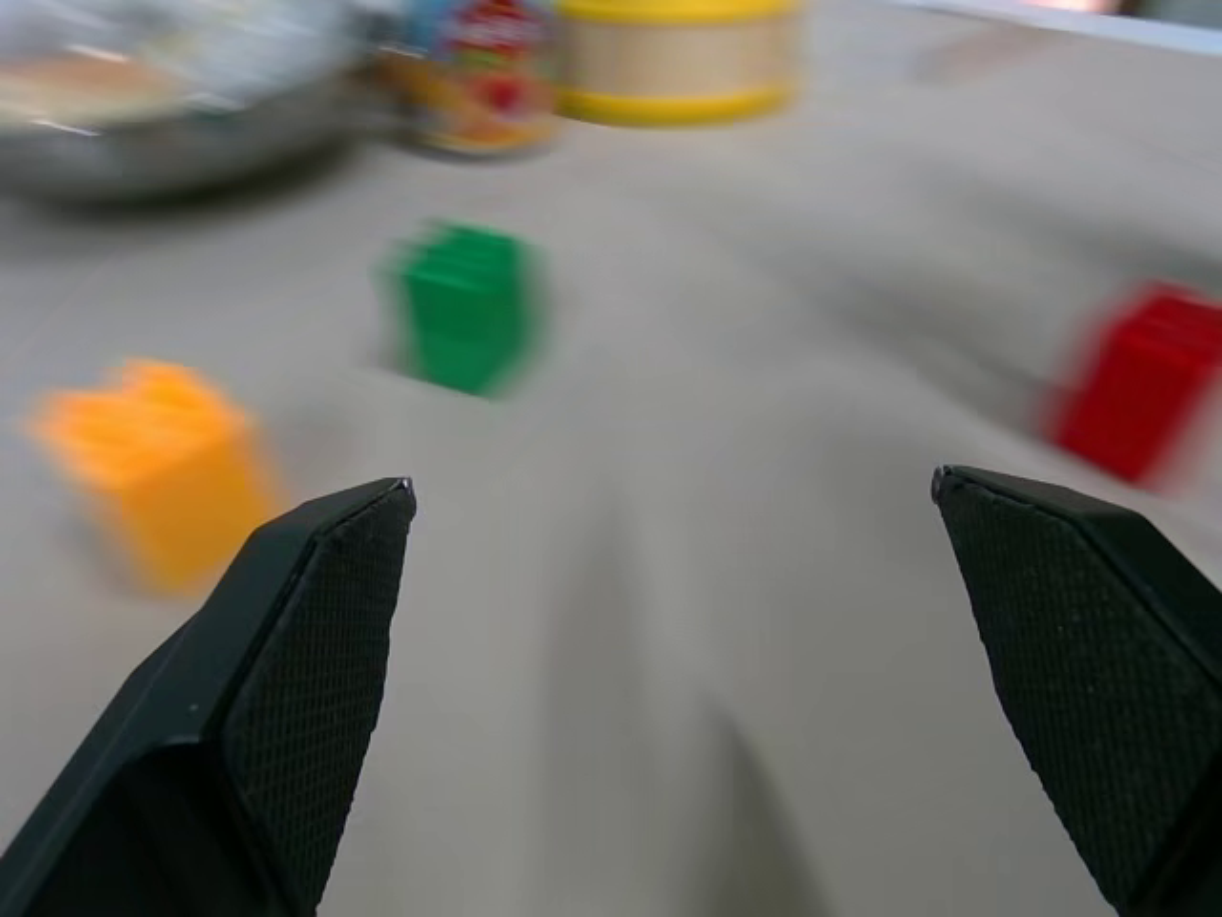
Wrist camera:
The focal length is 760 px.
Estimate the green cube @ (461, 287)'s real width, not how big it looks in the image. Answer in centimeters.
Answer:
3.9 centimeters
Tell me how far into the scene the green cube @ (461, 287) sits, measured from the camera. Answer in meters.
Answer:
0.202 meters
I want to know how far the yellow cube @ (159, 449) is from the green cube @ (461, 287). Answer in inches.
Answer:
3.3 inches
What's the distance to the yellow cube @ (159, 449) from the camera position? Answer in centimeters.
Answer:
15.2 centimeters
